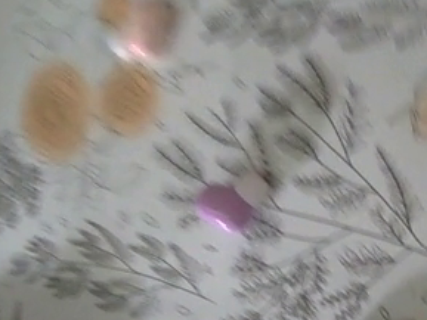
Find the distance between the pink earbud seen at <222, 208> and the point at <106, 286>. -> Approx. 0.076 m.
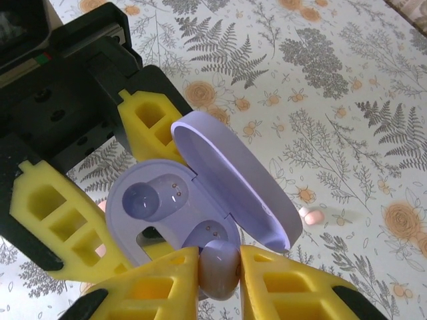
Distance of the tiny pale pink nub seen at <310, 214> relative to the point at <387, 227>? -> Approx. 0.101 m.
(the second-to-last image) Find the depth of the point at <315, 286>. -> Approx. 0.187 m.
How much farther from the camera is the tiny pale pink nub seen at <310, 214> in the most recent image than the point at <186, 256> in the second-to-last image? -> 0.067 m.
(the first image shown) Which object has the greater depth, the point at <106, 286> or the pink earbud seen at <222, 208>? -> The point at <106, 286>.
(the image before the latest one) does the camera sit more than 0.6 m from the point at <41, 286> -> No.
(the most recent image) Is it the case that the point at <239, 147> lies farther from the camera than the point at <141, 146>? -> No.
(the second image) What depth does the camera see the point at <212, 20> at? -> Approx. 0.392 m.
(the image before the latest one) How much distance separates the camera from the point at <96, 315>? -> Approx. 0.244 m.
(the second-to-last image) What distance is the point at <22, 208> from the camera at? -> Approx. 0.272 m.
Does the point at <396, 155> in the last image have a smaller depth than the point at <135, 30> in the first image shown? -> No.
